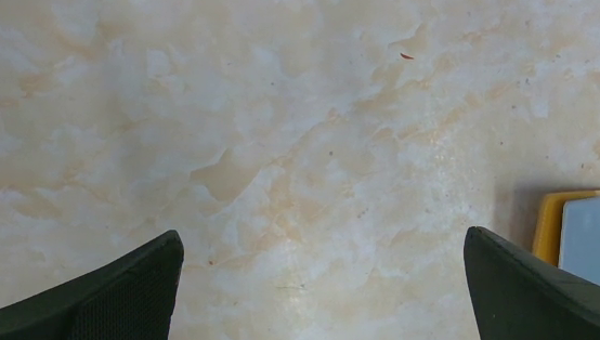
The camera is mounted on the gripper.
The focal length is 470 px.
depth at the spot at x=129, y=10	28.5 centimetres
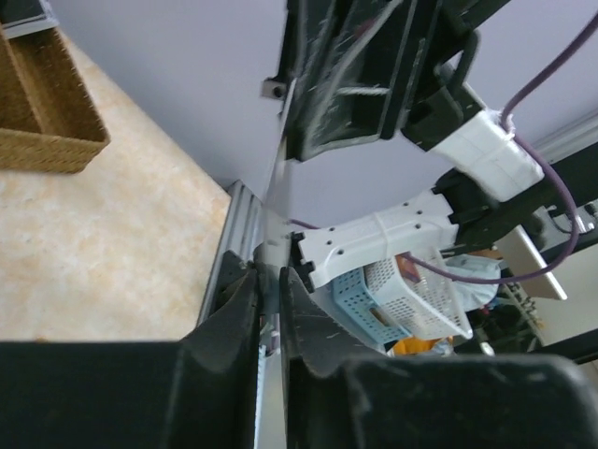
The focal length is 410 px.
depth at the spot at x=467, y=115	33.7 centimetres
